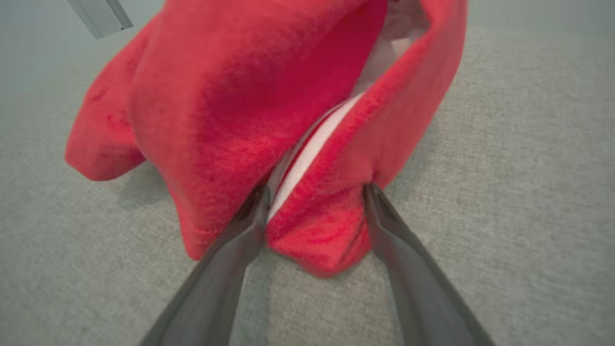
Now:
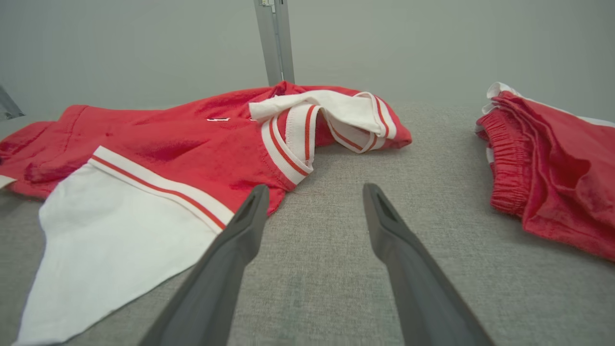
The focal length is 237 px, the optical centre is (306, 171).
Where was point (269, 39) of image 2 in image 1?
out of view
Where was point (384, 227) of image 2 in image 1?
on the gripper
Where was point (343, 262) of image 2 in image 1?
out of view
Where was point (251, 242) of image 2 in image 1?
on the gripper
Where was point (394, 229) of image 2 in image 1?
on the gripper
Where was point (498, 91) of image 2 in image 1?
out of view
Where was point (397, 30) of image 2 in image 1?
out of view
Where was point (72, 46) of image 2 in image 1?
out of view
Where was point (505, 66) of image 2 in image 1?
out of view
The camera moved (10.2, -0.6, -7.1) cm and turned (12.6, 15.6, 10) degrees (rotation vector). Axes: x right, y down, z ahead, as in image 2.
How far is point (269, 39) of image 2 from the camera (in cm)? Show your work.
In image 1: out of view, so can't triangulate
Depth ≈ 58.9 cm
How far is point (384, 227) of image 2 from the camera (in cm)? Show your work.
In image 1: it moves with the camera, so can't triangulate
Depth ≈ 8.0 cm
